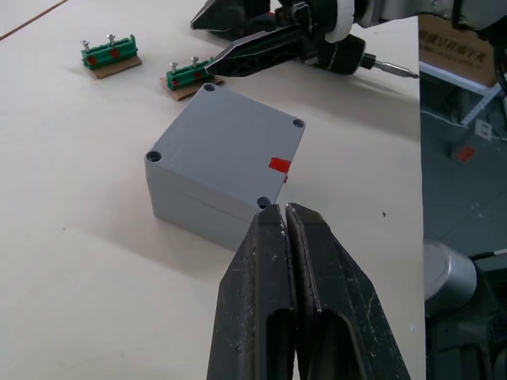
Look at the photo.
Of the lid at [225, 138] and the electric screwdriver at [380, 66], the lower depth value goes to the lid.
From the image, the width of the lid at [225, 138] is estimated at 70 millimeters.
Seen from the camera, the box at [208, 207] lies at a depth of 172 millimeters.
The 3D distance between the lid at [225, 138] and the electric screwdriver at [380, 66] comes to 233 millimeters.
